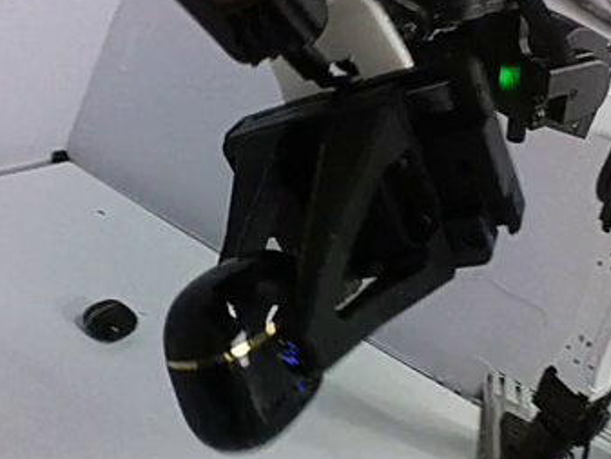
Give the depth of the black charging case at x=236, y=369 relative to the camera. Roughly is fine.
152 millimeters.
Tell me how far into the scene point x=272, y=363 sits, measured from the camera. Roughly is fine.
159 millimeters.
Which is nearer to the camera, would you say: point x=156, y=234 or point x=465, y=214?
Point x=465, y=214.
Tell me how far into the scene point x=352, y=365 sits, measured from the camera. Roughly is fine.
751 millimeters.
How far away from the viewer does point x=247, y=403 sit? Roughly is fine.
152 millimeters.
